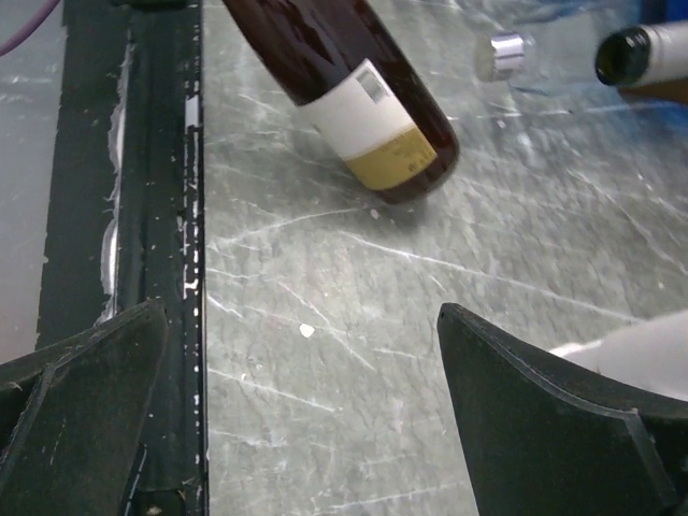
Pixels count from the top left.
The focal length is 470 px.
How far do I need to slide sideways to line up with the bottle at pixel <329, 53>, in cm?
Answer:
The TCP must translate sideways to align with the bottle at pixel <329, 53>, by 1.2 cm to the right.
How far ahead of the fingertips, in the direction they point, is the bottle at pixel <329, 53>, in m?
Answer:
The remaining forward travel before the fingers are even with the bottle at pixel <329, 53> is 0.184 m.
